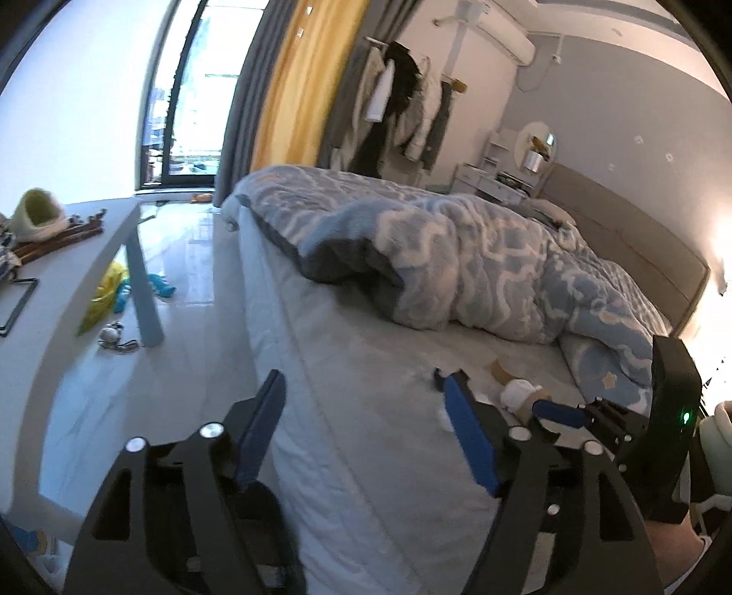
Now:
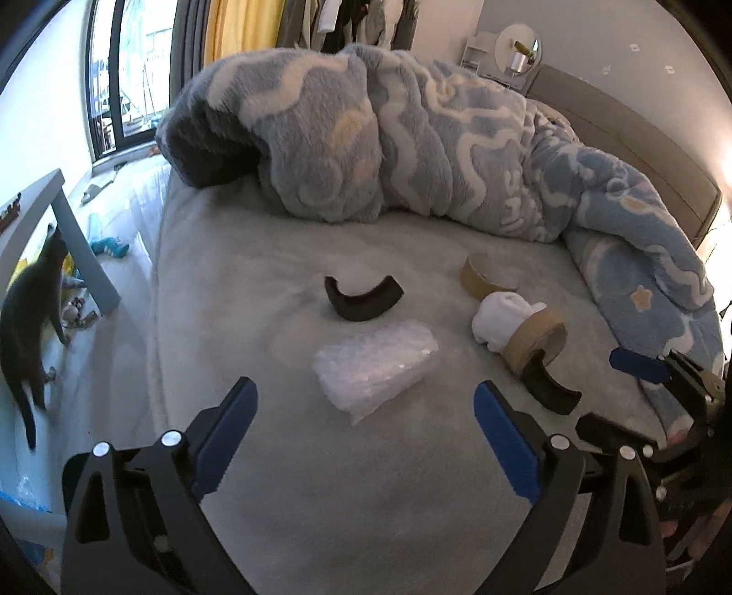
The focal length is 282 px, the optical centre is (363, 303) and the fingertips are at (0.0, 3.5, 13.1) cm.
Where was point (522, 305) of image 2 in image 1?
[529, 387]
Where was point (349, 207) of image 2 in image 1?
[431, 321]
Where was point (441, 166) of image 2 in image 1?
[487, 298]
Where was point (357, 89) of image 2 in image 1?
[453, 250]
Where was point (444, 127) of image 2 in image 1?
[490, 269]
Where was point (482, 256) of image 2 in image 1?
[505, 356]
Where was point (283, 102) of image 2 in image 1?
[421, 260]
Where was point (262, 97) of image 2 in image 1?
[410, 254]
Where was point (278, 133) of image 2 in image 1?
[415, 279]
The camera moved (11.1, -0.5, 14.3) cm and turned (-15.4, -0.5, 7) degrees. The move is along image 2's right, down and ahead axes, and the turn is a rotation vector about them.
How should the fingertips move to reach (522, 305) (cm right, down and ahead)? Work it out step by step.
Match in image 1: (529, 387)
Lens distortion: too large to triangulate
Depth: about 17.0 cm
Right of the camera: about 10.9 cm
Down from the camera: about 0.2 cm
From the fingertips = (right, down, depth) - fingertips = (10.9, 0.2, 17.0) - (0.0, 3.5, 13.1) = (10.9, -3.3, 3.9) cm
If I closed now, would that point be between the fingertips? no
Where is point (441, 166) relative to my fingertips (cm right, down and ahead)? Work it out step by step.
Match in image 1: (487, 298)
Lens distortion: too large to triangulate
Depth: about 24.2 cm
Right of the camera: about 7.6 cm
Down from the camera: about -13.3 cm
From the fingertips = (right, down, depth) - fingertips = (7.6, -13.3, 24.2) - (0.0, 3.5, 13.1) = (7.6, -16.8, 11.1) cm
If I closed now, would that point be between the fingertips? no
